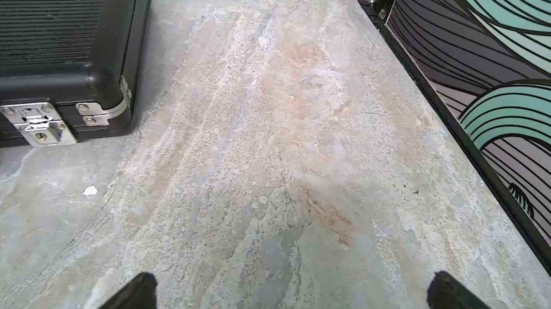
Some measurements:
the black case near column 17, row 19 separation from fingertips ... 25.5 centimetres.
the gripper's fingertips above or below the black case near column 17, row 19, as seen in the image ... Below.
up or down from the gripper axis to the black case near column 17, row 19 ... Up.
